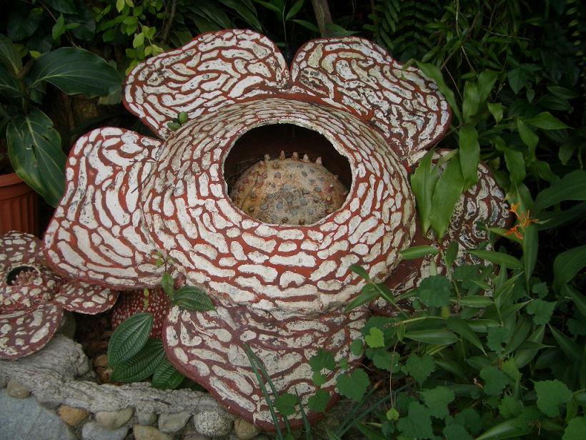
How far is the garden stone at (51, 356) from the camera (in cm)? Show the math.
Endpoints: (0, 360), (89, 364)
True span ≈ 23.1 cm
Apparent span = √((89 − 0)² + (364 − 360)²) = 89 px
Focal length ≈ 590 px
Distance from the camera = focal length × true span / apparent span = 590 × 23.1 / 89 = 153.1 cm
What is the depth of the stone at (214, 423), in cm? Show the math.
Endpoints: (193, 423), (231, 423)
True span ≈ 8.4 cm
Apparent span = 231 − 193 = 38 px
Distance from the camera = focal length × true span / apparent span = 590 × 8.4 / 38 = 130.4 cm
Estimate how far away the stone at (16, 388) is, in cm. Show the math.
Endpoints: (7, 384), (29, 396)
True span ≈ 6.1 cm
Apparent span = √((29 − 7)² + (396 − 384)²) = 25 px
Distance from the camera = focal length × true span / apparent span = 590 × 6.1 / 25 = 144.0 cm
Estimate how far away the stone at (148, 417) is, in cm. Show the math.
Endpoints: (136, 417), (157, 418)
True span ≈ 5.0 cm
Apparent span = √((157 − 136)² + (418 − 417)²) = 21 px
Distance from the camera = focal length × true span / apparent span = 590 × 5.0 / 21 = 140.5 cm
